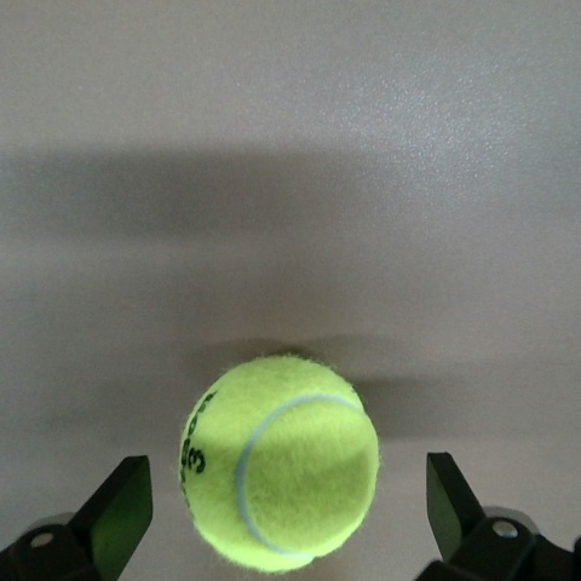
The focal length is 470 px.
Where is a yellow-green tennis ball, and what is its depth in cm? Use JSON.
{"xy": [281, 447], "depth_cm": 13.8}
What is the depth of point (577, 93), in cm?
16.1
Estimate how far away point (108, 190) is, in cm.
16.7
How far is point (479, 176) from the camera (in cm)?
16.8
